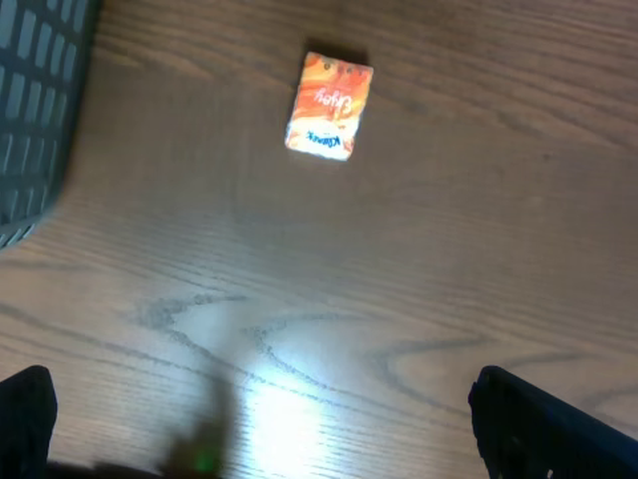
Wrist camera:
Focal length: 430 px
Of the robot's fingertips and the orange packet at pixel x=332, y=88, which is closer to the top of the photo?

the orange packet at pixel x=332, y=88

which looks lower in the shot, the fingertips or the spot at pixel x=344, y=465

the spot at pixel x=344, y=465

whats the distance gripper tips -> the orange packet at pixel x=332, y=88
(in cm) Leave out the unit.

28.8

